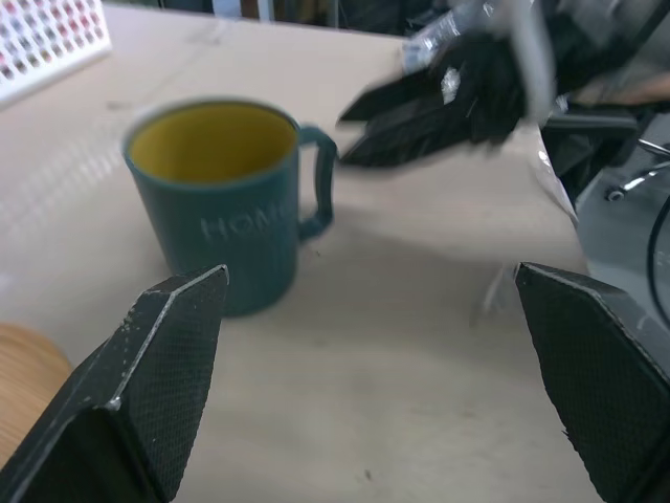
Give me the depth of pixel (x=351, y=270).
252 mm

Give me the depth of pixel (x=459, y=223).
288 mm

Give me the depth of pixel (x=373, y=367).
207 mm

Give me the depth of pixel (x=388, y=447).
179 mm

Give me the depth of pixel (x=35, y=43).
404 mm

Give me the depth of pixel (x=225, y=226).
191 mm

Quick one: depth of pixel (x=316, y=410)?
190 mm

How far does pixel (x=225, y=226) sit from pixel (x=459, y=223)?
168 mm

